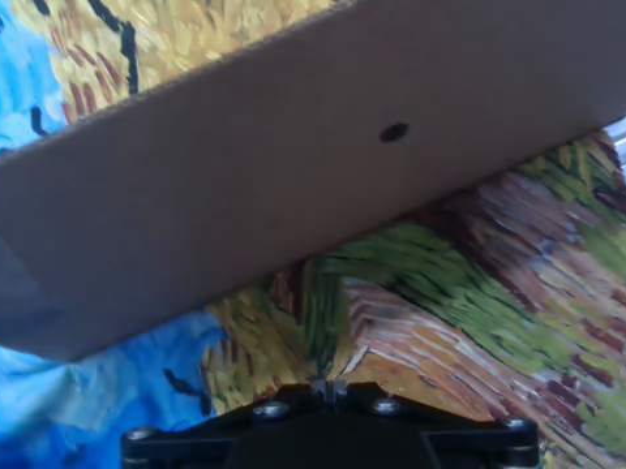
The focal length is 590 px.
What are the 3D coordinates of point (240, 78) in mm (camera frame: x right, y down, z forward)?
(-39, -84, 317)

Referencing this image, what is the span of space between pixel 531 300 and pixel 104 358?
40.5 cm

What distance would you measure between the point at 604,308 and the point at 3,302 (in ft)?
1.662

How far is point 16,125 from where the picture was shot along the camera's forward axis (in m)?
0.563

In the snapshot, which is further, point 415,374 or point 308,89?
point 415,374

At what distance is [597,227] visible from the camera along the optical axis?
54.4 centimetres

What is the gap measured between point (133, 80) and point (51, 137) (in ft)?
0.879

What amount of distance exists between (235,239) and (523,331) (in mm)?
287

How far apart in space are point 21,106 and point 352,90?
14.11 inches

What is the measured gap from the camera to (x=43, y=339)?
0.502 metres

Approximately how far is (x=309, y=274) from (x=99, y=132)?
27.6 cm

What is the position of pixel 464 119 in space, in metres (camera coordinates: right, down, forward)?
(0.115, -0.087, 0.440)

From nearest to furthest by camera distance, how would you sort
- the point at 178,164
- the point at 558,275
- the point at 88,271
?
the point at 178,164 → the point at 88,271 → the point at 558,275

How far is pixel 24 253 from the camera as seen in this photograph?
38.2 centimetres

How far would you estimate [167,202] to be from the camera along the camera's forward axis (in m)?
0.389

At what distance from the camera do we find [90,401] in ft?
1.864

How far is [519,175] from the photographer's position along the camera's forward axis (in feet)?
1.781

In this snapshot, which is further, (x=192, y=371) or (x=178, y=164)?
(x=192, y=371)

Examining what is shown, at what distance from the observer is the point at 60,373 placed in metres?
0.568

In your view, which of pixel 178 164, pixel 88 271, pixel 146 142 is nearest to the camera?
pixel 146 142

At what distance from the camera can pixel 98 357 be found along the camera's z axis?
566 mm

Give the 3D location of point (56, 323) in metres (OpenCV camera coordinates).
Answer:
(-0.205, 0.071, 0.484)

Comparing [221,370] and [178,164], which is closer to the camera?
[178,164]
